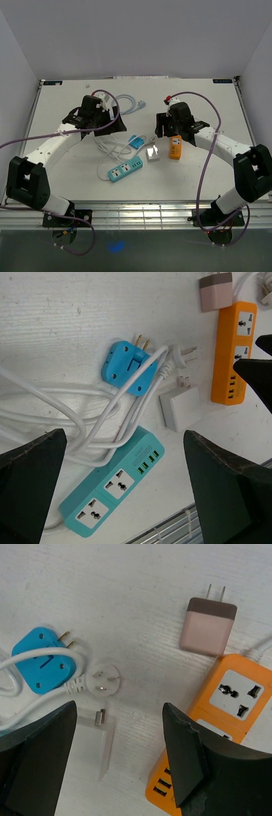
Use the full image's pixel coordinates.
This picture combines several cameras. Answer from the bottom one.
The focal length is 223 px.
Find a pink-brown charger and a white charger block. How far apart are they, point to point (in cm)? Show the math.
Pink-brown charger: pixel (207, 626), depth ≈ 19.3 cm
White charger block: pixel (94, 740), depth ≈ 22.3 cm
Difference in the image plane ≈ 14.8 cm
Depth difference = 22.3 - 19.3 = 3.0 cm
Straight-line distance = sqrt(difference in the image plane^2 + depth difference^2) = sqrt(14.8^2 + 3.0^2) = 15.1 cm
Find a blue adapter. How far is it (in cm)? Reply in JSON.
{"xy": [46, 665], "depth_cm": 24.1}
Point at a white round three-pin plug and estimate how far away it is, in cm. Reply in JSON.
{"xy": [100, 682], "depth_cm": 21.8}
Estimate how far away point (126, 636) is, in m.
0.235
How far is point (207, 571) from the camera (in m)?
0.213
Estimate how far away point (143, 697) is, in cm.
23.7
